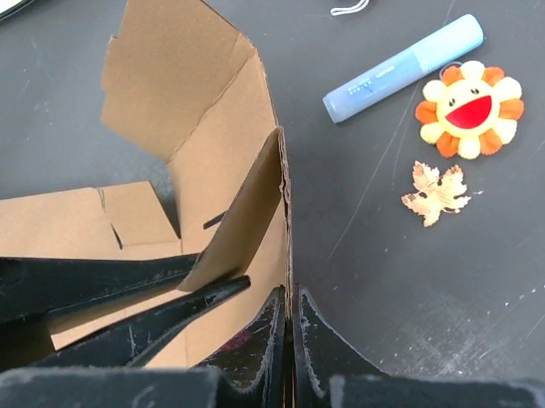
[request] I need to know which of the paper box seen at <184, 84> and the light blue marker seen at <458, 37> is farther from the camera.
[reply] Probably the light blue marker.
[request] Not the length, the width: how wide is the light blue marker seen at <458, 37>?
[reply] 2.3 centimeters or so.
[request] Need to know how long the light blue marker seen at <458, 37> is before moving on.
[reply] Roughly 11.7 centimeters.
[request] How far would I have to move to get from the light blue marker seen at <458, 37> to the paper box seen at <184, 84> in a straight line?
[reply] My estimate is 18.9 centimeters.
